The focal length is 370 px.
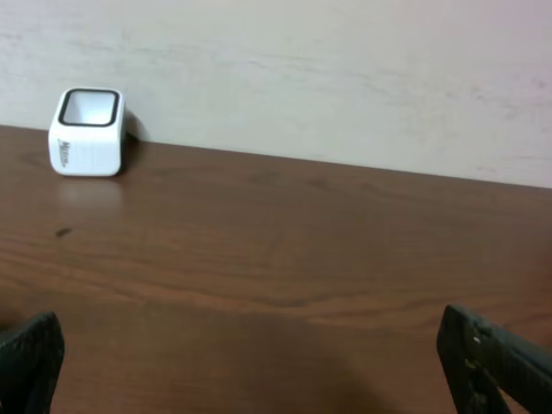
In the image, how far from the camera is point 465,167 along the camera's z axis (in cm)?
63.2

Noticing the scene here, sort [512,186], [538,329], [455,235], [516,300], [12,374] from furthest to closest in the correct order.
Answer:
[512,186] → [455,235] → [516,300] → [538,329] → [12,374]

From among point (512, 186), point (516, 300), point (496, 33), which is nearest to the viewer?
point (516, 300)

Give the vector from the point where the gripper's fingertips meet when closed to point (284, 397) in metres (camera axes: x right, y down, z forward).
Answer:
(0.014, 0.098, 0.165)

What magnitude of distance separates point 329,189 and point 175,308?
0.991ft

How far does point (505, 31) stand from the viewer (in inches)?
20.82

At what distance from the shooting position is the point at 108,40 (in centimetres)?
52.2

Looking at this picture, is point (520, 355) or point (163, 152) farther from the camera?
point (163, 152)

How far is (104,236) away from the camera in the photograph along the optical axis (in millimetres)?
374

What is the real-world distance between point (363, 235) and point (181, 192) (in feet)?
0.760

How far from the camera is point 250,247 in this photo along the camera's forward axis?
396 millimetres

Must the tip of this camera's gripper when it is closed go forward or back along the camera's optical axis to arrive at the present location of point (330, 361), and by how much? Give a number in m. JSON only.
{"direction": "forward", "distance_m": 0.196}

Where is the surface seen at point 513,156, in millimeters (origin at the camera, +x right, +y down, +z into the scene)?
(376, -80, 623)

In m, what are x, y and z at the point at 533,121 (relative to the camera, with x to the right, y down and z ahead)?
(0.387, -0.129, 0.594)

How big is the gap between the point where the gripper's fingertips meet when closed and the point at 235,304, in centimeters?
23.8

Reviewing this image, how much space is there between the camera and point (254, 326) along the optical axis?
308mm

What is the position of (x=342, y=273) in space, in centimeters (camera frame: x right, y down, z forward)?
(6.6, 6.7, 38.4)

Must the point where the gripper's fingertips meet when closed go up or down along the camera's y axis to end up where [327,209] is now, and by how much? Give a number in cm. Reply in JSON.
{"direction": "up", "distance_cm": 3.1}

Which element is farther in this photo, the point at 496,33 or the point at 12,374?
the point at 496,33

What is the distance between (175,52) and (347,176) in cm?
31.7

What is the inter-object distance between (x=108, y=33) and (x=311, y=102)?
1.028 feet

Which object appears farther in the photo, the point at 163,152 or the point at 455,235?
the point at 163,152

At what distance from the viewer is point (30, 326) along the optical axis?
0.257 ft

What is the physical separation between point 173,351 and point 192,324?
29 mm

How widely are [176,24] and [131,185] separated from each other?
23.9 centimetres

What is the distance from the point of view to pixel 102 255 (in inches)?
13.79

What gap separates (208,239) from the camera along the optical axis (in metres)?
0.397
